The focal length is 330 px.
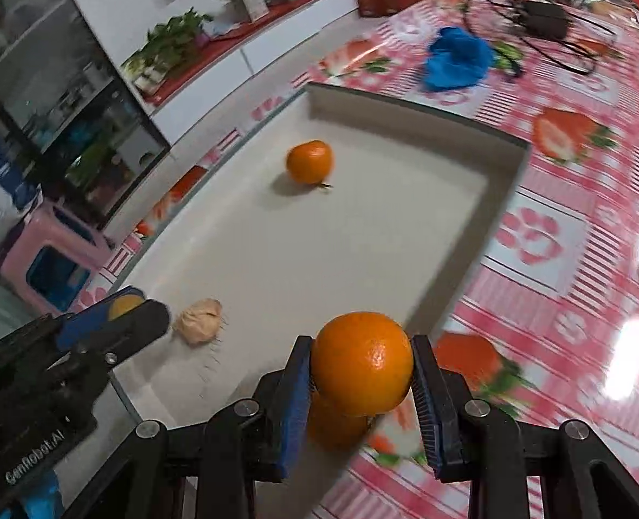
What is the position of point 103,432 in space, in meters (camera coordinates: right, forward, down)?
(-0.172, 0.194, 0.131)

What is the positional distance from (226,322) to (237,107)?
4.846ft

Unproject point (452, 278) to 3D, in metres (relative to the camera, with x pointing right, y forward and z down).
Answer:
(0.077, 0.183, 0.011)

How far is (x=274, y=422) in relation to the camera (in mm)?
75

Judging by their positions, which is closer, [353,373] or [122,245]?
[353,373]

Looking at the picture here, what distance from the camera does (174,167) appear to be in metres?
1.343

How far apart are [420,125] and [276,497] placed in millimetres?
270

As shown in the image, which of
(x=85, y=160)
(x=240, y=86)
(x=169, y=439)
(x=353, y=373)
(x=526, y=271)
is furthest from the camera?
(x=240, y=86)

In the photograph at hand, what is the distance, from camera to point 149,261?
0.244 meters

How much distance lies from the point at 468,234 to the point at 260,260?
0.141m

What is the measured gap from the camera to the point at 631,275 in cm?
14.2

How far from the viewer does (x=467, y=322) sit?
0.559 feet

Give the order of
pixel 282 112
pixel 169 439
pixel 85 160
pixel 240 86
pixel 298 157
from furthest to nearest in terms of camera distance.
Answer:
pixel 240 86 → pixel 85 160 → pixel 282 112 → pixel 298 157 → pixel 169 439

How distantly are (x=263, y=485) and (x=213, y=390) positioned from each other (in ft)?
0.217

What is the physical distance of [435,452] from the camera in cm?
6.5

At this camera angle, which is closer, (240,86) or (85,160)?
(85,160)

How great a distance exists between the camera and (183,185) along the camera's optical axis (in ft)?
0.879

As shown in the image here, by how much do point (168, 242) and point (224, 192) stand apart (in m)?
0.063

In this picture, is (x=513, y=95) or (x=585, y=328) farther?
(x=513, y=95)

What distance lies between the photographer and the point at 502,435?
2.35 inches

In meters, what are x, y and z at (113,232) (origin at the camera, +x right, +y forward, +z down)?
(-0.908, 1.258, -0.117)

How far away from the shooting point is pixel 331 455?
0.154m

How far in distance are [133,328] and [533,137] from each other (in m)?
0.301
